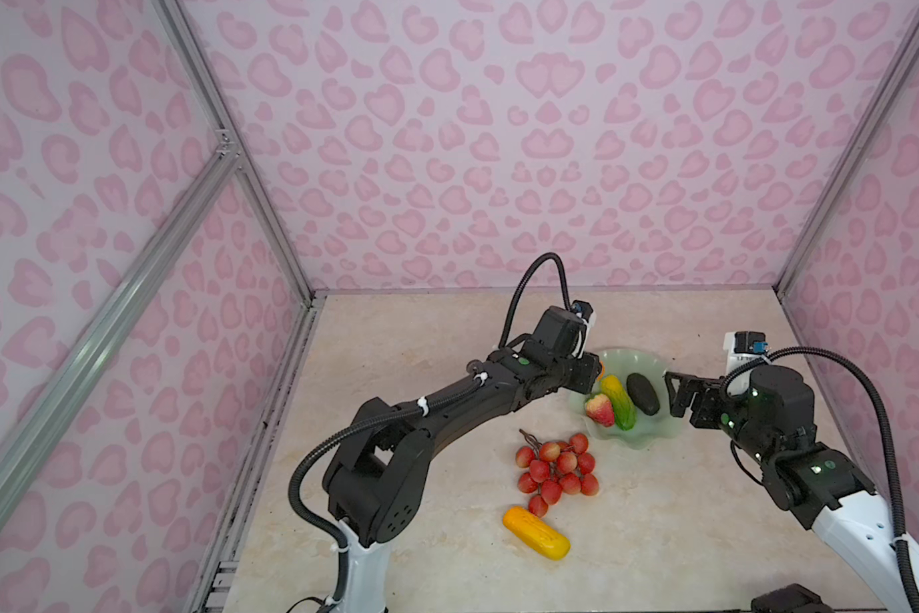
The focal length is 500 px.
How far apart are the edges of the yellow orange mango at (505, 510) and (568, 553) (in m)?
0.124
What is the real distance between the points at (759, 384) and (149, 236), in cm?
88.9
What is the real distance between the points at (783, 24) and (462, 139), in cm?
58.4
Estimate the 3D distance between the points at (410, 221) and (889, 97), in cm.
94.3
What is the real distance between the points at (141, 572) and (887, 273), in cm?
136.2
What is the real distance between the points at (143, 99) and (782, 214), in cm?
121.1
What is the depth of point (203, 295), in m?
0.898
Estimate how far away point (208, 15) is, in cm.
80.4
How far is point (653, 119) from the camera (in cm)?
95.7
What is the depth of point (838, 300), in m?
1.084
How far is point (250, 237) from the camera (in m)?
1.045
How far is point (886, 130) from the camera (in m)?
0.923
